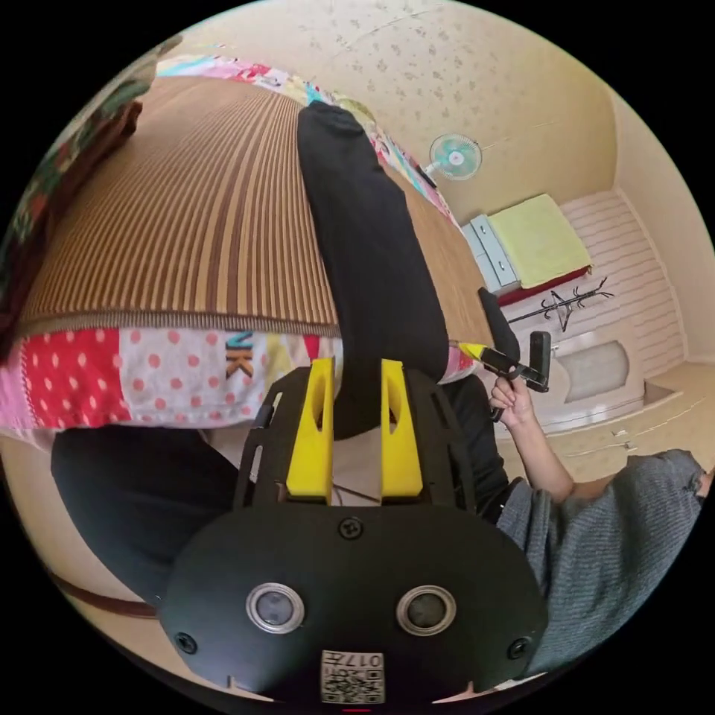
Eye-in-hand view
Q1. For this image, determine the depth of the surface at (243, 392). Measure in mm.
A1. It's about 167 mm away.

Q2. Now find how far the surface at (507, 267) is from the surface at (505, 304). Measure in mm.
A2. Just about 537 mm.

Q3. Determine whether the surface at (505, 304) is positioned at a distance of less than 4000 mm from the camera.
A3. yes

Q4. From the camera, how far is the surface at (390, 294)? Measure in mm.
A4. About 298 mm.

